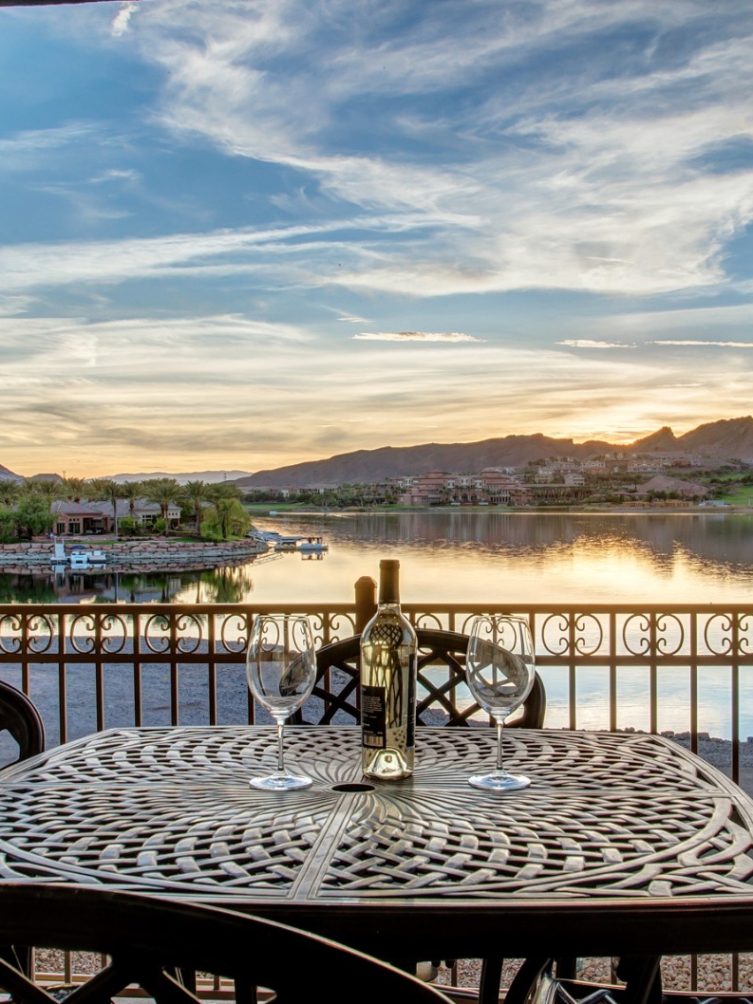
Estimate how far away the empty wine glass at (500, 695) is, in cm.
177.2
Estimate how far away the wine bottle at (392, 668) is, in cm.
171.3
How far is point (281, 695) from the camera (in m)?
1.778
